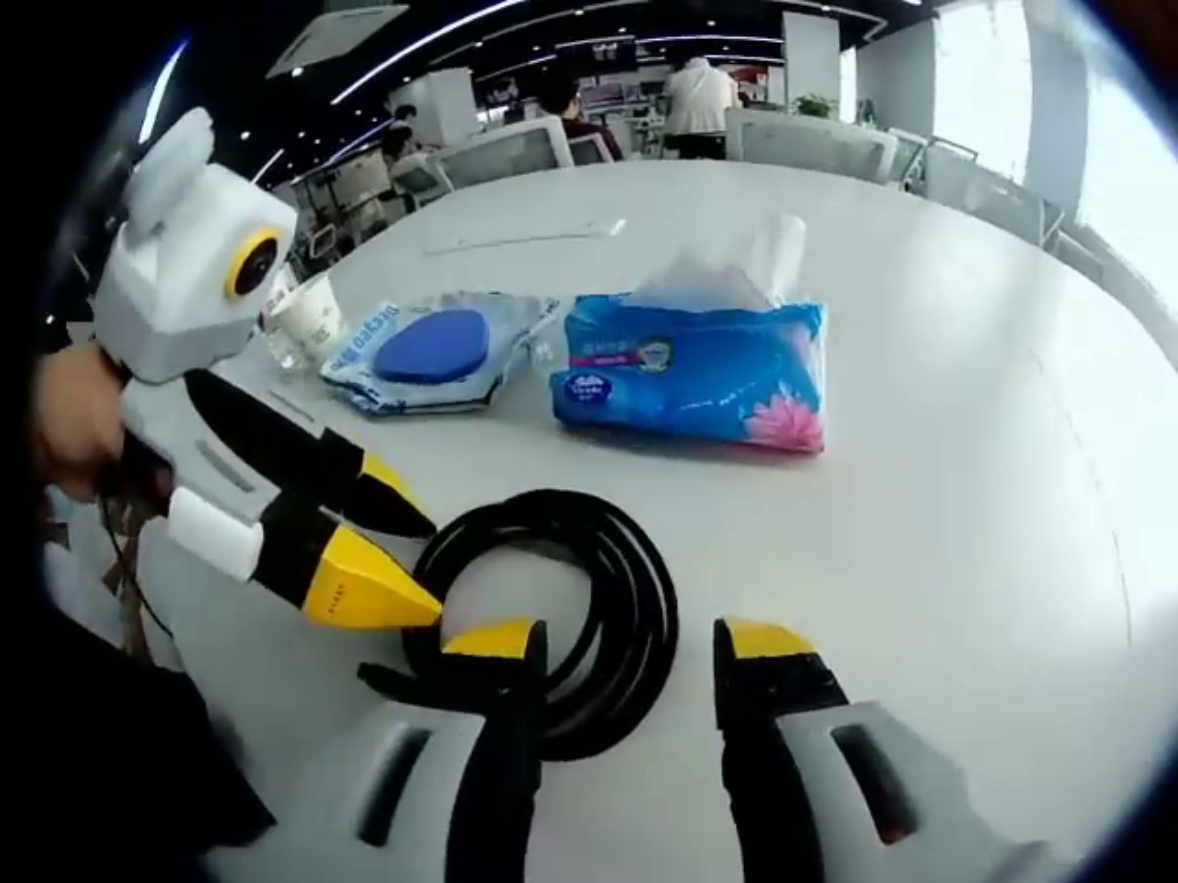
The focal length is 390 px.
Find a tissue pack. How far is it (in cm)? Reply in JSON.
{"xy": [729, 376], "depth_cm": 17.2}
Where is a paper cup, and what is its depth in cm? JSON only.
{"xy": [308, 313], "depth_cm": 26.1}
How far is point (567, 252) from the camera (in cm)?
37.8
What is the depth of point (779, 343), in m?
0.164
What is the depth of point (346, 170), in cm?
287.3
